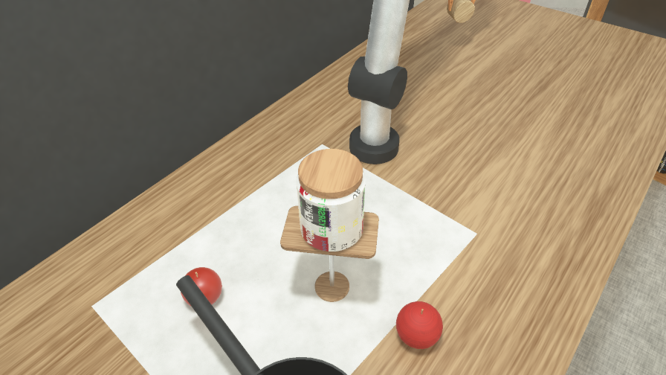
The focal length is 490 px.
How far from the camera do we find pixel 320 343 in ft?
2.382

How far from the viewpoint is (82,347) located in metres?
0.728

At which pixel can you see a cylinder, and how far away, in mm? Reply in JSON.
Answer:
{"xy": [461, 10], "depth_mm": 1217}

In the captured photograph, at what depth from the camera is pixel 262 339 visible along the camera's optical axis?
0.732 m

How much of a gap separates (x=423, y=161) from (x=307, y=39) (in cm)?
59.3

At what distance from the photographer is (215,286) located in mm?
748

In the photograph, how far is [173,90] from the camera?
1.090 meters

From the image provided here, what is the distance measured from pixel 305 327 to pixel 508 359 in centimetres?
30.1

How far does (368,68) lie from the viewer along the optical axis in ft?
2.932

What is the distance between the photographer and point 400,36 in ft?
2.828

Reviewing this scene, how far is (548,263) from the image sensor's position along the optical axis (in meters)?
0.825

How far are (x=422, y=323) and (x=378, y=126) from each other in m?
0.422

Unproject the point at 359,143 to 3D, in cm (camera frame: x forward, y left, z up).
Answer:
(100.2, -5.4, 9.0)

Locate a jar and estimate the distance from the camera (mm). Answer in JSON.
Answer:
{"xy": [331, 199], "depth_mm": 593}

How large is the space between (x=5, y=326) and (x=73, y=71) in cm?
45.0

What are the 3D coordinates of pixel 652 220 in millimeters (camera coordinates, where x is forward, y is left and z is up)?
(1946, -1278, -132)

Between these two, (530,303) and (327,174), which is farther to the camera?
(530,303)

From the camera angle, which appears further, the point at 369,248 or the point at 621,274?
the point at 621,274

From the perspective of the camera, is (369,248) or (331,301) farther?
(331,301)
